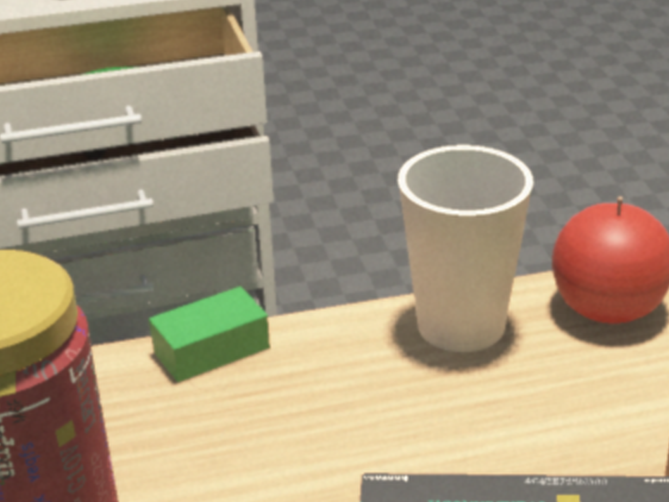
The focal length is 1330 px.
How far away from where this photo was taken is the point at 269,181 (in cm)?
181.1

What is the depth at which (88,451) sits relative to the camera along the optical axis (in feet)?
1.69

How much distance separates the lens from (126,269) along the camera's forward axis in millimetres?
2010

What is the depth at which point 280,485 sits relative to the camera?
608 millimetres

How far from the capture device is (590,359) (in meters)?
0.68

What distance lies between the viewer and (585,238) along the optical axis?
67.3 cm

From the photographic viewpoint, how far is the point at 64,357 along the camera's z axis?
19.23 inches

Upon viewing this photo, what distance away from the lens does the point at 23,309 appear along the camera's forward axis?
483mm

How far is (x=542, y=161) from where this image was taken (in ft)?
8.69
